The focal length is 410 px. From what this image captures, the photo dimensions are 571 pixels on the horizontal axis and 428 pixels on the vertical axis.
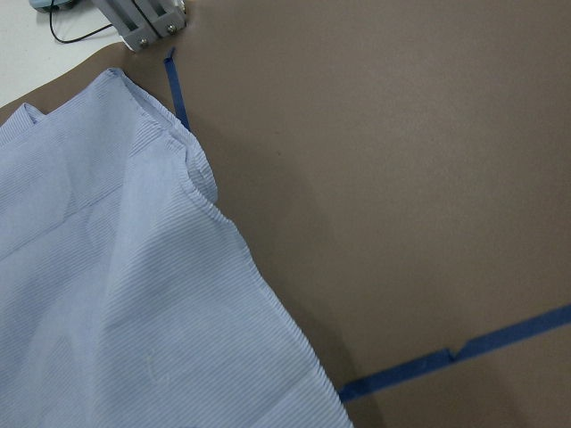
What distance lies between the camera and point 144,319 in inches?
11.12

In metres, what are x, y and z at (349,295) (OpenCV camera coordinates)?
(0.042, 0.056, 0.277)

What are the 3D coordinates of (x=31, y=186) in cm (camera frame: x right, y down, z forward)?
(-25.3, -2.6, 40.9)

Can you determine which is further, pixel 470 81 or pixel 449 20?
pixel 449 20

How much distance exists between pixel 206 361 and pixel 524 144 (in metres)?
0.258

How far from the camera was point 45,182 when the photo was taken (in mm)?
406

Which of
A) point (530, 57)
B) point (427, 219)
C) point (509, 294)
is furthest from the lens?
point (530, 57)

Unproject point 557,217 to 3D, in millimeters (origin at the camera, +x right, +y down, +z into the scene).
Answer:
(168, 3, 256)

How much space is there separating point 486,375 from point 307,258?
0.432ft

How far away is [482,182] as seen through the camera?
0.922 ft

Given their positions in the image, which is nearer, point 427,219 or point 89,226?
point 427,219

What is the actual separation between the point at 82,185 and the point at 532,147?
0.376 m

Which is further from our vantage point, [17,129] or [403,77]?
[17,129]

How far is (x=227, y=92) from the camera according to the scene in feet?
1.248

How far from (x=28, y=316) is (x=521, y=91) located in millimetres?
432

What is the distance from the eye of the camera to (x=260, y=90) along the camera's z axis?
0.370 meters

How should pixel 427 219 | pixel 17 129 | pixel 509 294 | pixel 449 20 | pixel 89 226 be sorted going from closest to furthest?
pixel 509 294
pixel 427 219
pixel 449 20
pixel 89 226
pixel 17 129

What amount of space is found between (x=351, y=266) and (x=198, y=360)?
0.119 meters

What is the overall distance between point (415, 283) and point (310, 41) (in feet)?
0.777

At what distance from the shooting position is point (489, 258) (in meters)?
0.260

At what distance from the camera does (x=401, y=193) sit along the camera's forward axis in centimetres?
29.5

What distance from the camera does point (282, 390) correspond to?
25.1cm

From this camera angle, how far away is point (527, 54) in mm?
307
